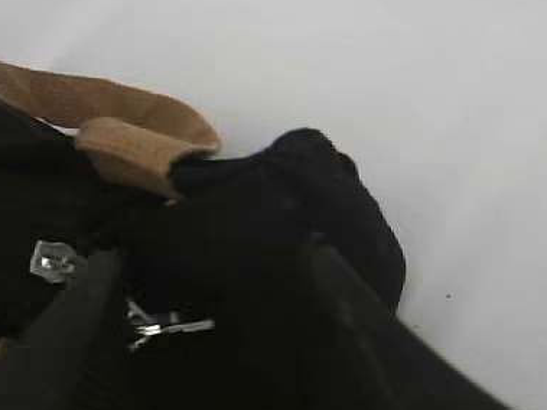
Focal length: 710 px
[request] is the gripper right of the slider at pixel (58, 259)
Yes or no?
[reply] Yes
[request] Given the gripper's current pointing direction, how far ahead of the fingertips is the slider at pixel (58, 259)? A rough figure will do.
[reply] 3cm
